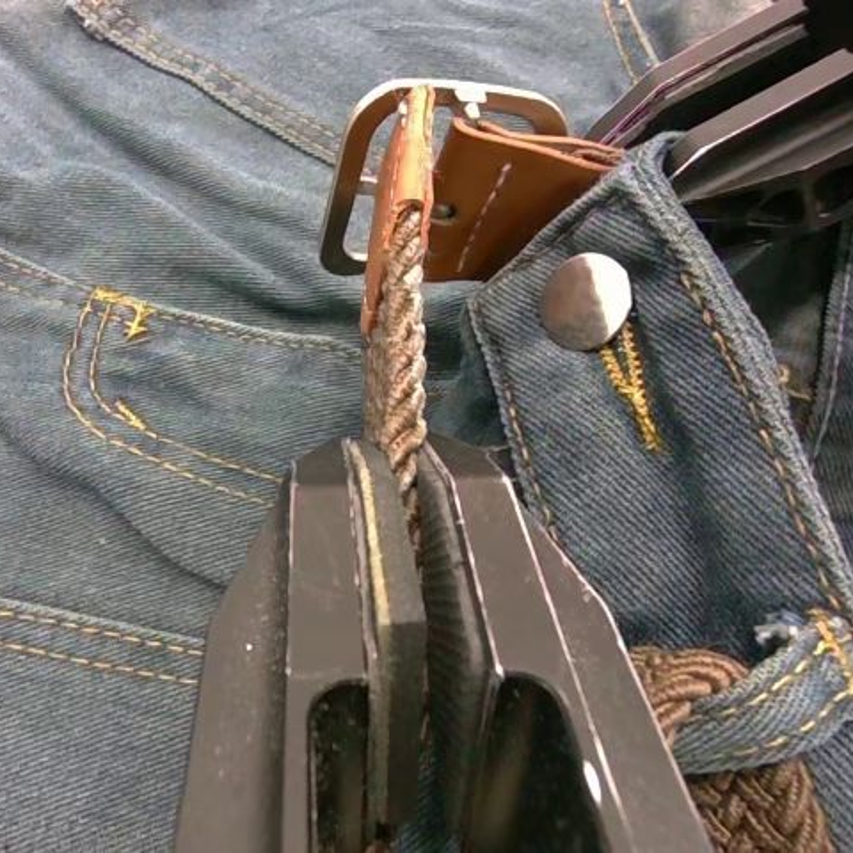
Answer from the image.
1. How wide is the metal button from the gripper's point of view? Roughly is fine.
16 millimeters.
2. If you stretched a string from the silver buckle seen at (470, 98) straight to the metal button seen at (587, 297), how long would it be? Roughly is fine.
40 millimeters.
